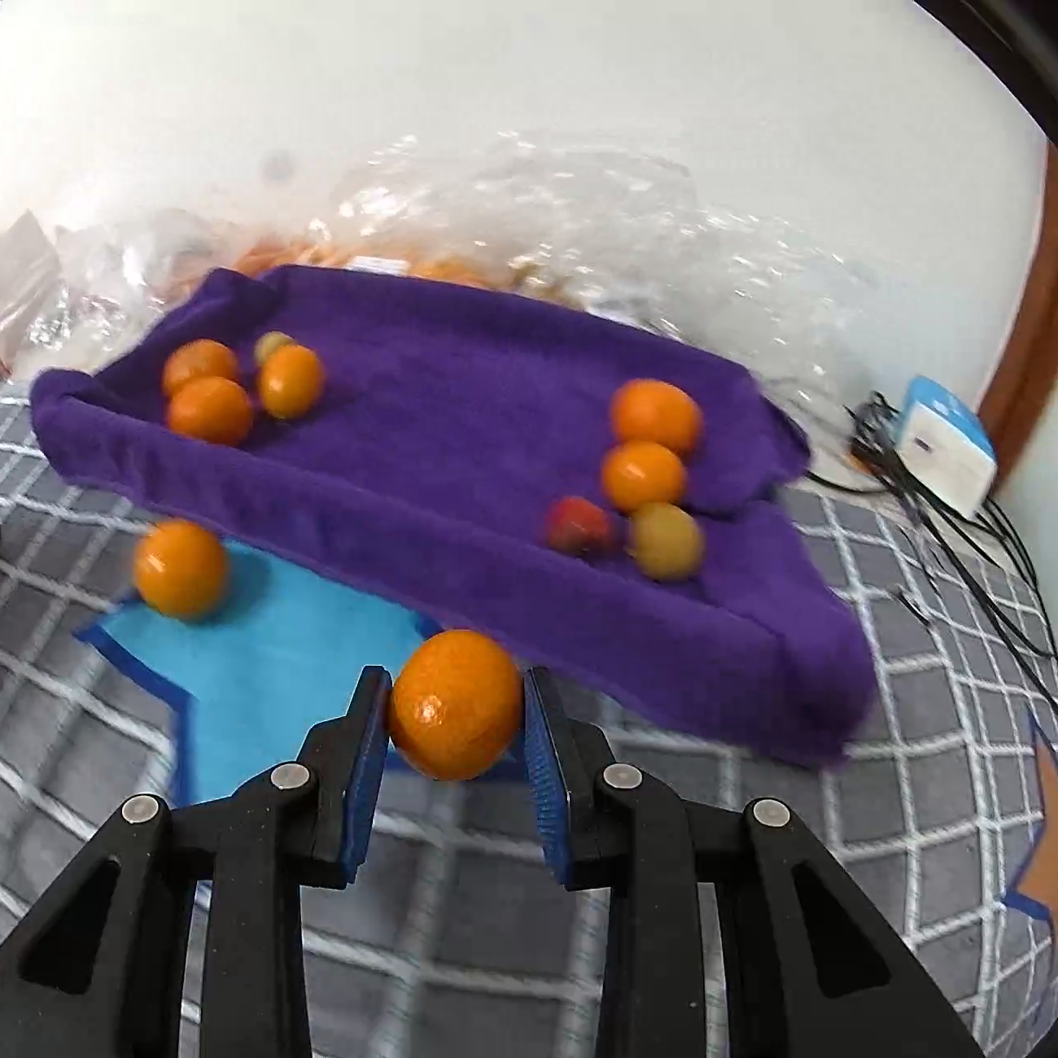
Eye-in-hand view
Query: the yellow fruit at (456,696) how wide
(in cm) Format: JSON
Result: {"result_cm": 2.9}
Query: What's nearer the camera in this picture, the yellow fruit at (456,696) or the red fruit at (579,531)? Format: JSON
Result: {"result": "yellow fruit"}
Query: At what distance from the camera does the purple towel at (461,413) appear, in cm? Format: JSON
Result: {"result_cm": 24.0}
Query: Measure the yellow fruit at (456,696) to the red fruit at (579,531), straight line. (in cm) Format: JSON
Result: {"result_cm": 8.5}
